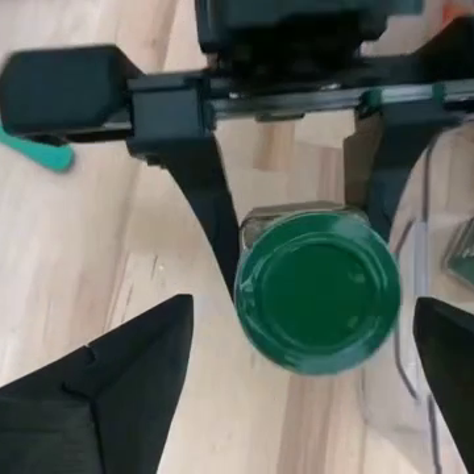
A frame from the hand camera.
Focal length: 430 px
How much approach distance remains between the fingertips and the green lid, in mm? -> 9 mm
